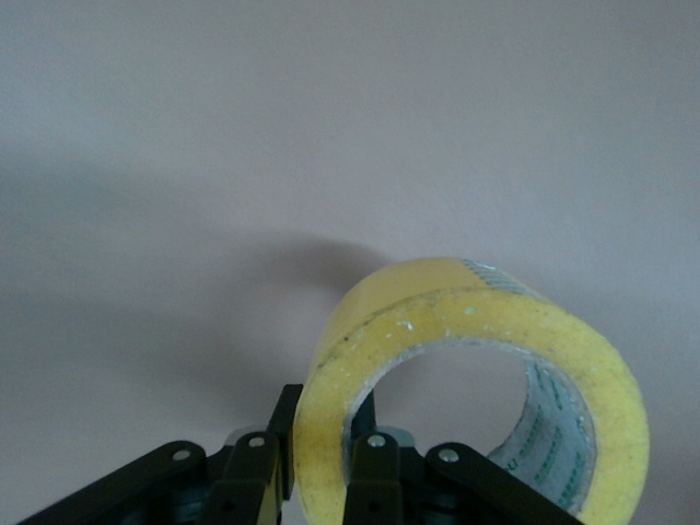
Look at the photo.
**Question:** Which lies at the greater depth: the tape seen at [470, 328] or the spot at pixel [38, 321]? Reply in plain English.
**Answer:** The spot at pixel [38, 321] sits farther back.

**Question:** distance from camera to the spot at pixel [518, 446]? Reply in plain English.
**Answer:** Roughly 17.4cm from the viewpoint.

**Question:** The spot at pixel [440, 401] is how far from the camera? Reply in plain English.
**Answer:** Roughly 26.5cm.

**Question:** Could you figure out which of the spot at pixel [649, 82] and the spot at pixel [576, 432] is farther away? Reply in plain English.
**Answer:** The spot at pixel [649, 82], I'd say.

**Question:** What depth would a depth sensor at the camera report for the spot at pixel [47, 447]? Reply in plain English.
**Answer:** It's roughly 22.6cm from the lens.

